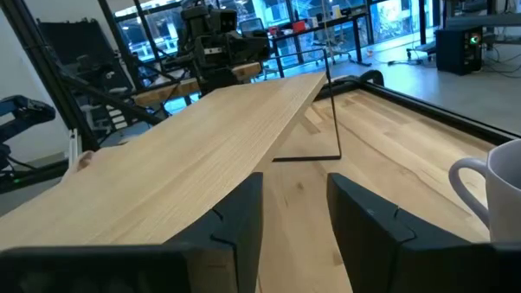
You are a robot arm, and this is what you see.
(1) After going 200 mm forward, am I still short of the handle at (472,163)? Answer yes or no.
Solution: No.
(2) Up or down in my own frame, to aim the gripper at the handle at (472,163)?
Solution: Down.
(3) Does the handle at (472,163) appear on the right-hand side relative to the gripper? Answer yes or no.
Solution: Yes.
